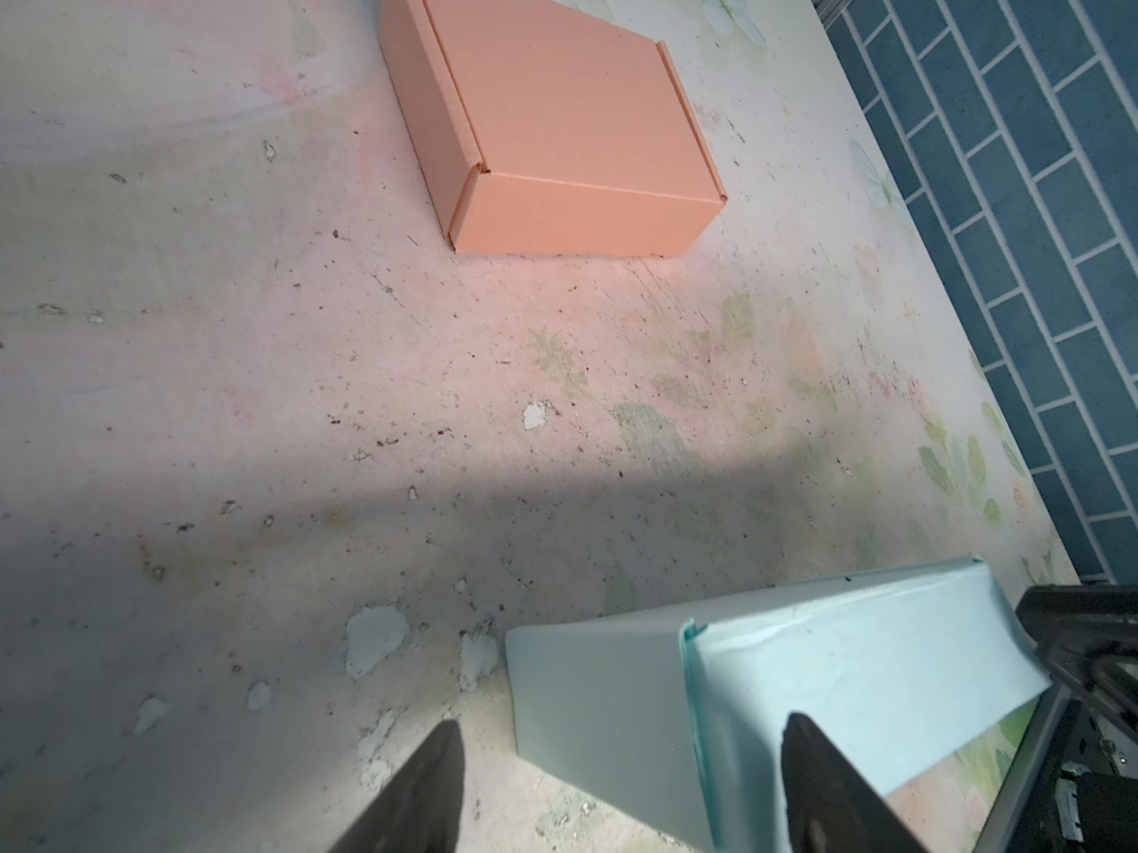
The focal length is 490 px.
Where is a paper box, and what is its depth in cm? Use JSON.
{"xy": [655, 698], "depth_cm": 10.9}
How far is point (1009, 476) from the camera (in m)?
0.499
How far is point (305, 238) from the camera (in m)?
0.188
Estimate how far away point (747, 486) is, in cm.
28.2
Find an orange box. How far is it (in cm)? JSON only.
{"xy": [548, 112], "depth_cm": 21.7}
